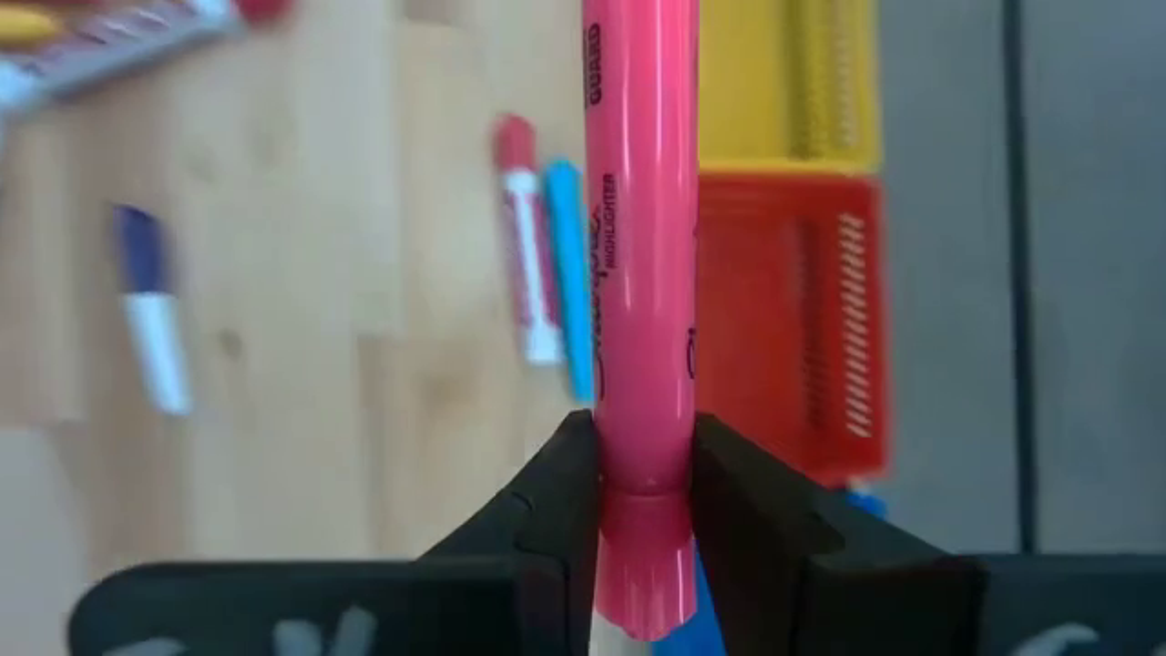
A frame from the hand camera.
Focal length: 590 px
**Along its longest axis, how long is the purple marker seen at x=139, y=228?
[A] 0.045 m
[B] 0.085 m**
B

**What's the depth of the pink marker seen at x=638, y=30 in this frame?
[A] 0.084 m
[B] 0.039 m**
A

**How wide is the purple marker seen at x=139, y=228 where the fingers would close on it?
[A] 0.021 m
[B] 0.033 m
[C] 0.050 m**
A

